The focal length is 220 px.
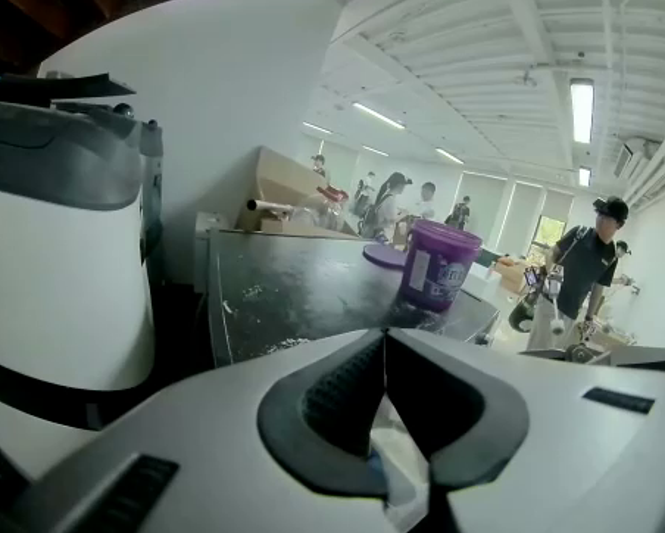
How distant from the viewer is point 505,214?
3.71m

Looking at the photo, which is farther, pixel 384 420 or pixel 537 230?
pixel 537 230

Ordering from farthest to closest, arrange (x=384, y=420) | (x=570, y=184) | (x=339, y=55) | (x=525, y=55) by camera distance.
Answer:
(x=570, y=184)
(x=339, y=55)
(x=525, y=55)
(x=384, y=420)

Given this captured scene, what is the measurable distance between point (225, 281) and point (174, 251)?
1.34 meters

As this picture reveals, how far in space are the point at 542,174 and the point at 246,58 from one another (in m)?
5.23

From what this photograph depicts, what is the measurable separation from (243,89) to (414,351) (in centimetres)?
157.3

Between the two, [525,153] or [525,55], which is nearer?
[525,55]

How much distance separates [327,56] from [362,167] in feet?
11.91

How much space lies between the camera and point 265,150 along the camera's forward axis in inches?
51.64

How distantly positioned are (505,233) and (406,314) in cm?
497.3

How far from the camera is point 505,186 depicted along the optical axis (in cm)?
356.8

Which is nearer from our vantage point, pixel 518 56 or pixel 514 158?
pixel 518 56

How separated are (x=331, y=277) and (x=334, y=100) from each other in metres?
4.18

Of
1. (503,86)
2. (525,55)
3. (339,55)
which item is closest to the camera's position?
(525,55)

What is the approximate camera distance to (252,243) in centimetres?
56.4

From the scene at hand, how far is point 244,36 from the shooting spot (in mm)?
875

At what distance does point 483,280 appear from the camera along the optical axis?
2479 mm

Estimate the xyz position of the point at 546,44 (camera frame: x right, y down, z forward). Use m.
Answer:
(1.459, -1.530, 0.603)

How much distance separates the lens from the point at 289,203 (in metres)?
1.38

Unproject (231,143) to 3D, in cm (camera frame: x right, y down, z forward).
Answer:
(-65.6, -72.4, 123.0)

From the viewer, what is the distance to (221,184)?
1336 millimetres

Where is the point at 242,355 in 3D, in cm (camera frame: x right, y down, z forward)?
(-10.5, 10.3, 25.6)

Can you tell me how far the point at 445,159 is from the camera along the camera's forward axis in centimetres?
410.8
